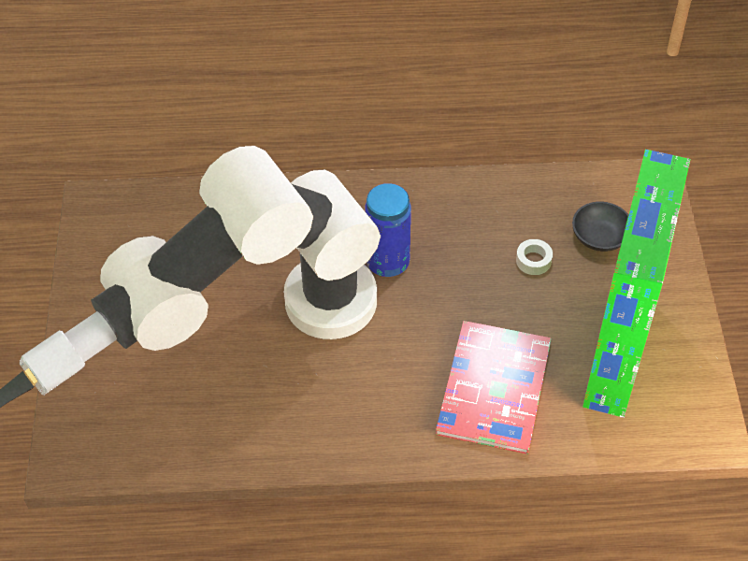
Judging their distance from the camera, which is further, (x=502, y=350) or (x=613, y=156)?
(x=613, y=156)

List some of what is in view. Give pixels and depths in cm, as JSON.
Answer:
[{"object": "bowl", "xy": [600, 225], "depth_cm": 193.3}, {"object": "book", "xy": [494, 387], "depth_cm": 175.7}]

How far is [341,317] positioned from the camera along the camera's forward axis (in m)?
1.800

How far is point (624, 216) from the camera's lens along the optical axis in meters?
1.921

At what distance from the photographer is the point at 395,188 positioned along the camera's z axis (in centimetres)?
179.8

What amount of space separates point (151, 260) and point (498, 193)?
1.949 ft

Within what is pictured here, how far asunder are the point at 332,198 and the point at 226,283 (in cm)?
27.9

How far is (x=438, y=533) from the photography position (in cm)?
237.3

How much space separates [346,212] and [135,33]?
1.686m

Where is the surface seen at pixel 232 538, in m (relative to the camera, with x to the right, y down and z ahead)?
(-0.259, 0.471, 2.371)

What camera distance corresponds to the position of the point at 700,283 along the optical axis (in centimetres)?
187.3

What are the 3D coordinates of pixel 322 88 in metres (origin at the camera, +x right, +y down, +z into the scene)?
(-0.122, -0.453, 3.055)

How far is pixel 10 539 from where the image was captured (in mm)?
2373

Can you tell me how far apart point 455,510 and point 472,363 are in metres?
0.695

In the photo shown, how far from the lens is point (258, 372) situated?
5.867 feet

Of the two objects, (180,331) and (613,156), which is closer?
(180,331)

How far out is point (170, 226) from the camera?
1944 millimetres

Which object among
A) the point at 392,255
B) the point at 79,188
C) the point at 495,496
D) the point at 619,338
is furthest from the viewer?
the point at 495,496
